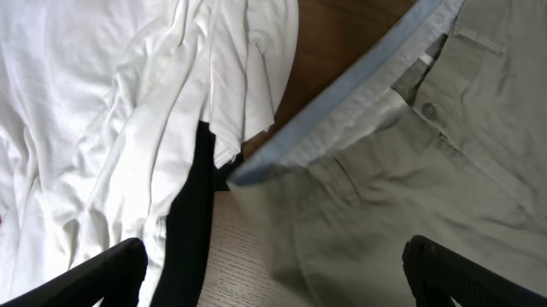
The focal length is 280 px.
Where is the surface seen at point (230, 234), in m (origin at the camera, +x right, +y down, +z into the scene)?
(-0.045, 0.079, 0.273)

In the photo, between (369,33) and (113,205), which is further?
(369,33)

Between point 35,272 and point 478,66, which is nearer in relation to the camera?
point 35,272

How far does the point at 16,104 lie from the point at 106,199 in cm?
13.0

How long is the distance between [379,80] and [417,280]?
0.22m

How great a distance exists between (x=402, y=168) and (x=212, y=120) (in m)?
0.19

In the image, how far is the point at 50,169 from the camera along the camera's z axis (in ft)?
0.82

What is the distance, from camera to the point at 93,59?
0.26 metres

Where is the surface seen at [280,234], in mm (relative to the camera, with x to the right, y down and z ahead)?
(5, 78, 268)

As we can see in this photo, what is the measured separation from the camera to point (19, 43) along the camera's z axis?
265 millimetres

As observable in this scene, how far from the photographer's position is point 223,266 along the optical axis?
27.1cm

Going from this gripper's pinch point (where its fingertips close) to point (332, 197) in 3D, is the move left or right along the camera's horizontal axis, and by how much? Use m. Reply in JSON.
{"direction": "right", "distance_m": 0.056}

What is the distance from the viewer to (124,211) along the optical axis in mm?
259

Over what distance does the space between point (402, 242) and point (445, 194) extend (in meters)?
0.06

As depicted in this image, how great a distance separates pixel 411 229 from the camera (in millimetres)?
266

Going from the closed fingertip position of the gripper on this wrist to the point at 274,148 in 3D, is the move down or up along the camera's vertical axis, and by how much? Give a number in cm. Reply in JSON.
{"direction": "up", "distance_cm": 3.9}

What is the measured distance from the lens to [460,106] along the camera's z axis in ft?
0.89

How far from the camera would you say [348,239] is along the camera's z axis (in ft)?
0.87

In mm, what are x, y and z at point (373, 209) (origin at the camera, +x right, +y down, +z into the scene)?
(95, 54, 267)

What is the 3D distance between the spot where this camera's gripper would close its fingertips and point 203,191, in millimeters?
183

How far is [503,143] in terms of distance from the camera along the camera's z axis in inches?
10.51

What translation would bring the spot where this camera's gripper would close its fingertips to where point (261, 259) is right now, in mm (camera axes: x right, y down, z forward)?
(-13, 69, 175)

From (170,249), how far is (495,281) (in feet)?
0.86

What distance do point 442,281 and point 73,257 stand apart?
29.5 cm
